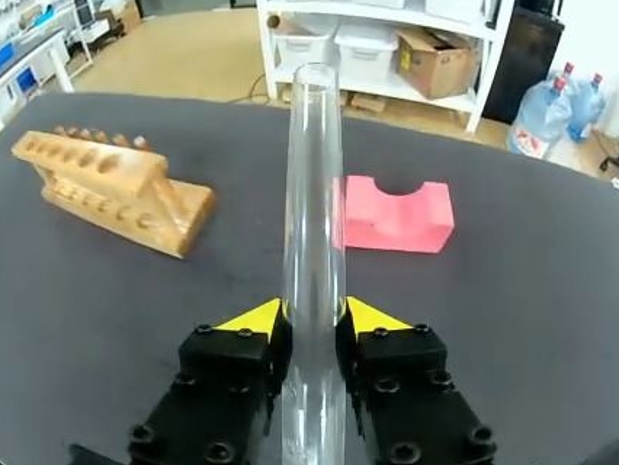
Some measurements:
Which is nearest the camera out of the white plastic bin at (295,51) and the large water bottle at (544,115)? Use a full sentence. Between the large water bottle at (544,115) and the white plastic bin at (295,51), the nearer to the camera turns out to be the large water bottle.
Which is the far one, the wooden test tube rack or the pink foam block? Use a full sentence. Comparing the pink foam block and the wooden test tube rack, the more distant object is the pink foam block.
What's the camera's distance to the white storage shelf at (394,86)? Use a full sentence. The distance from the camera to the white storage shelf at (394,86) comes out to 58.0 in.
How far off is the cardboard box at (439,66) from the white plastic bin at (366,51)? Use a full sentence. The distance separating the white plastic bin at (366,51) and the cardboard box at (439,66) is roughly 13.8 in.
